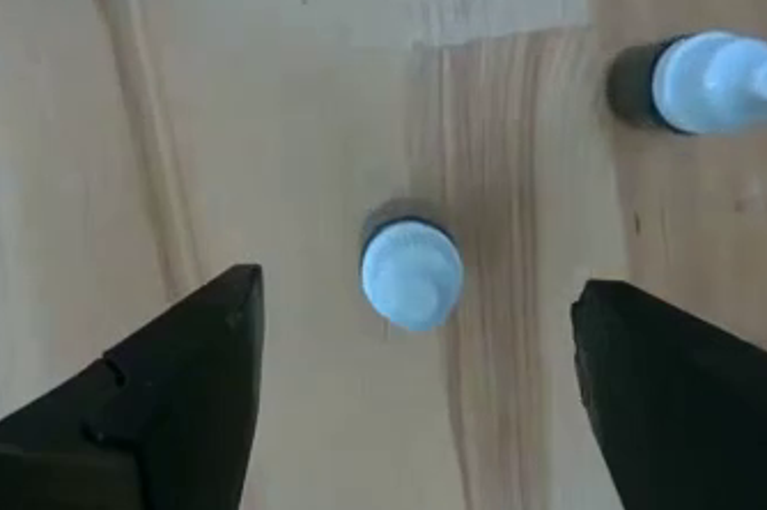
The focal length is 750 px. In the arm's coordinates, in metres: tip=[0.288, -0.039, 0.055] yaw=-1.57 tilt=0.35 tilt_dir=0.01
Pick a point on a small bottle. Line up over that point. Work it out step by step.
Small bottle: pixel (703, 83)
Going straight down, the gripper lands at: (422, 289)
Offset right in the picture ≈ 0.046 m
Offset up in the picture ≈ 0.034 m
Picture right, in the arm's axes = (cos(yaw), sin(yaw)) = (cos(-1.57), sin(-1.57)) = (0.001, -1.000)
Picture up, in the arm's axes = (-sin(yaw), cos(yaw)) = (1.000, 0.001)
Move = offset right × picture right + offset up × picture up = 0.046 × (0.001, -1.000) + 0.034 × (1.000, 0.001) = (0.034, -0.046) m
New position = tip + move = (0.288, -0.039) + (0.034, -0.046) = (0.322, -0.085) m
Length of the move = √(0.034² + (-0.046)²) = 0.057 m
Already lined up (within 0.02 m)? 0.057 ≥ 0.02, so no
